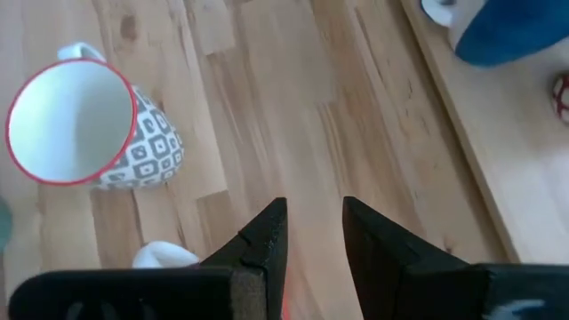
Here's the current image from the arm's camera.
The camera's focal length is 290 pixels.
> From the point of view of a person staring straight into this camera, is the handle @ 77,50 toward their right or left?
right
> Suppose the red-rimmed mug @ 92,136 is pushed on its right side, camera view. Does it slide toward the blue mug @ 502,29?
no
> If a vertical line swept across the image from right to left, which would it hit last: the handle or the blue mug @ 502,29?
the handle
